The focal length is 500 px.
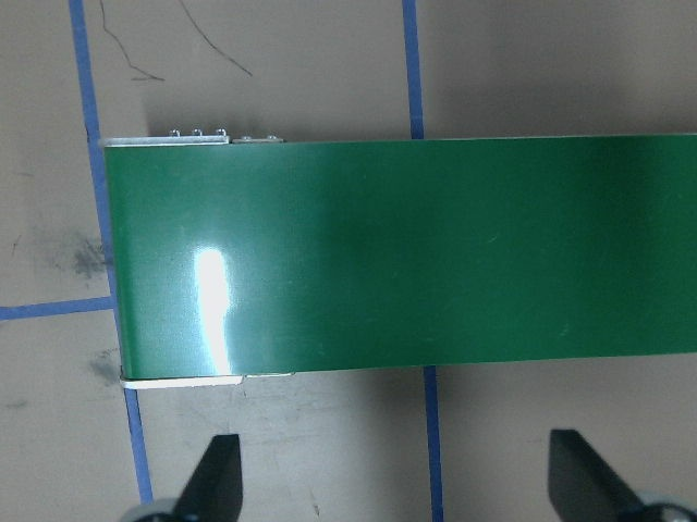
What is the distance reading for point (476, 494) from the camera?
1.423 ft

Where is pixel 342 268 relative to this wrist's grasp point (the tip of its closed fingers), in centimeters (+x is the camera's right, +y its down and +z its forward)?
(-1.9, -5.3, 17.4)

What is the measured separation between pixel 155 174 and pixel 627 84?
0.361 m

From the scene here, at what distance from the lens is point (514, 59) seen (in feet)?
1.274

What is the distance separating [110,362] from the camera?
1.312 ft

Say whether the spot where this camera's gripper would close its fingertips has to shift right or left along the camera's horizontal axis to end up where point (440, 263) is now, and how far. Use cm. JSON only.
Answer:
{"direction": "right", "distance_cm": 4.7}

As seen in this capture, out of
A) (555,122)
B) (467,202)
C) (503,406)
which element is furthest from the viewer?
(503,406)

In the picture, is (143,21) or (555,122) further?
(555,122)

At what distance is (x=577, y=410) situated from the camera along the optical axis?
429 mm

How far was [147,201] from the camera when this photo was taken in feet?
1.050

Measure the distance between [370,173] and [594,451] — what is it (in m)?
0.230

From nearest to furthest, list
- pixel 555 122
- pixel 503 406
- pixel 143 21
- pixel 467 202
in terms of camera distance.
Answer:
1. pixel 467 202
2. pixel 143 21
3. pixel 555 122
4. pixel 503 406

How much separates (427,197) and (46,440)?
35.9cm

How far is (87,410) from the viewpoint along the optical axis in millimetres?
404

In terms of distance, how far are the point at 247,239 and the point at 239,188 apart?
0.033m

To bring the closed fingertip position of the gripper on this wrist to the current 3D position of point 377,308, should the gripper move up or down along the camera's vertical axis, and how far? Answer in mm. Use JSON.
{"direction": "up", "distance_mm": 26}

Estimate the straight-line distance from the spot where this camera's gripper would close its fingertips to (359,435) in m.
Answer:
0.274

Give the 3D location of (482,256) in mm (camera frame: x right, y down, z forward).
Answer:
(87, -3, 339)

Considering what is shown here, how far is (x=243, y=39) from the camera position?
37.5 centimetres

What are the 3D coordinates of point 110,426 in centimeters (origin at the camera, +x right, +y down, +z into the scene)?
(-19.6, 13.5, 40.6)

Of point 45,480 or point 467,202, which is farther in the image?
point 45,480

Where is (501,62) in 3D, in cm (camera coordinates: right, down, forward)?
(11.4, -15.3, 38.8)

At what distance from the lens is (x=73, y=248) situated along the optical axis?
38.7 cm

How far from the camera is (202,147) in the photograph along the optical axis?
31.7 cm

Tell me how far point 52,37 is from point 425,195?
0.295 metres

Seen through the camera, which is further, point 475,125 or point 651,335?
point 475,125

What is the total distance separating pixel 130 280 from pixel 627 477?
0.440 meters
